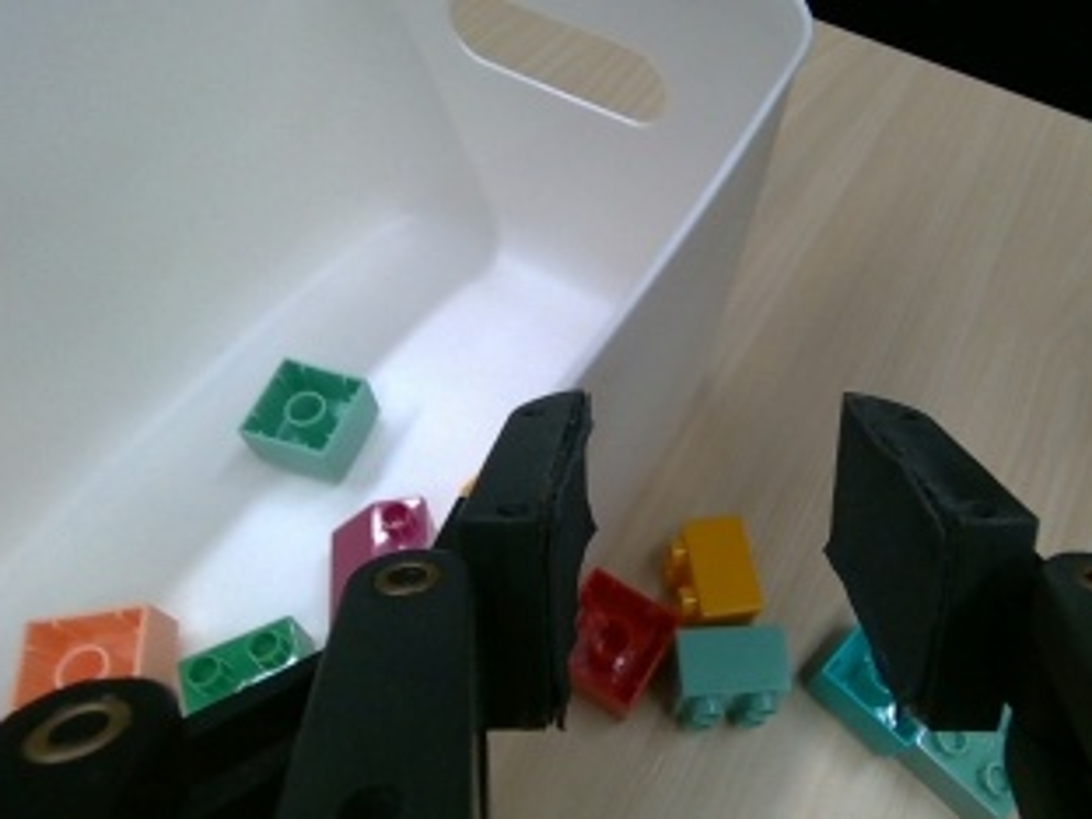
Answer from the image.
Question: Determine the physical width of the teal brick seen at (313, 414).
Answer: Somewhere near 0.04 meters.

